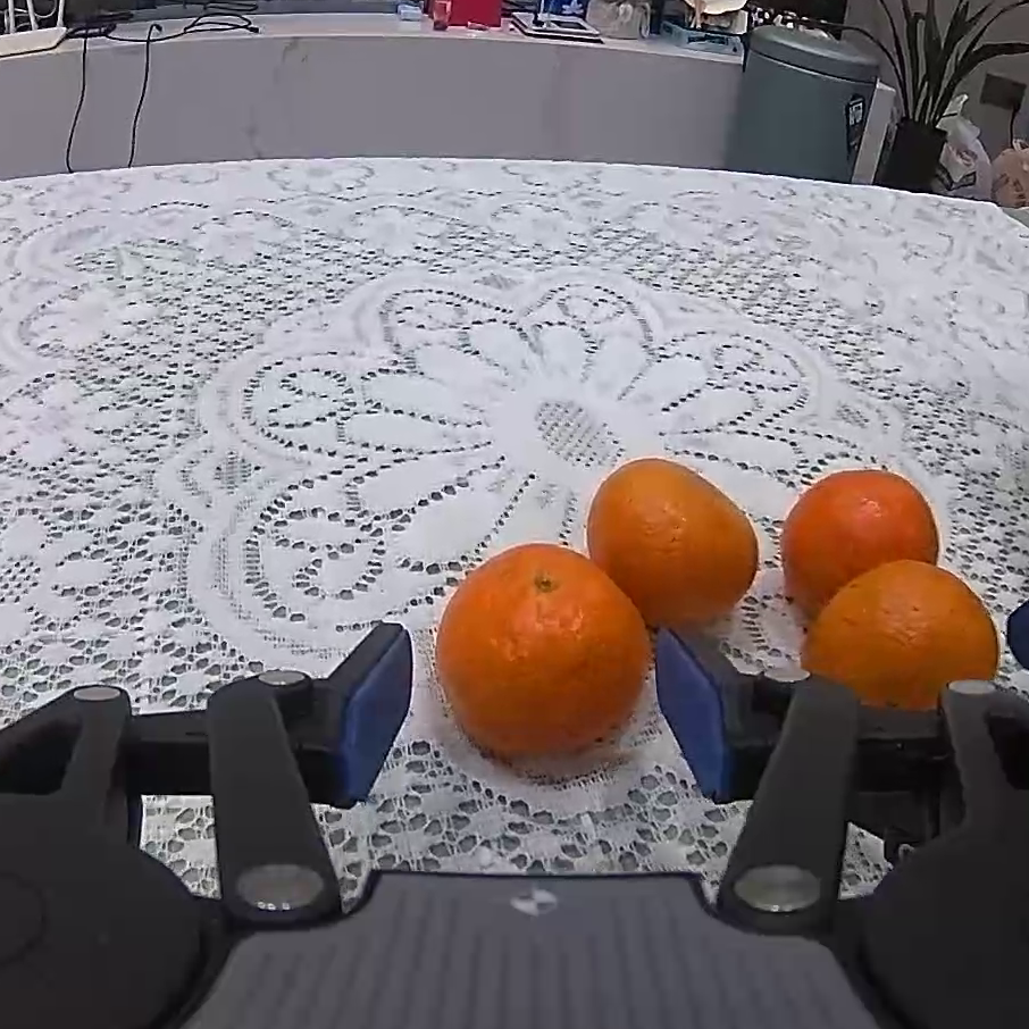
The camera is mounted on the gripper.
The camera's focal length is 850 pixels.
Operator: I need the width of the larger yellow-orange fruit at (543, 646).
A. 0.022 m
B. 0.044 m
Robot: B
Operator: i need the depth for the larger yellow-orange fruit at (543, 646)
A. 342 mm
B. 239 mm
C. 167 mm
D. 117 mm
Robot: C
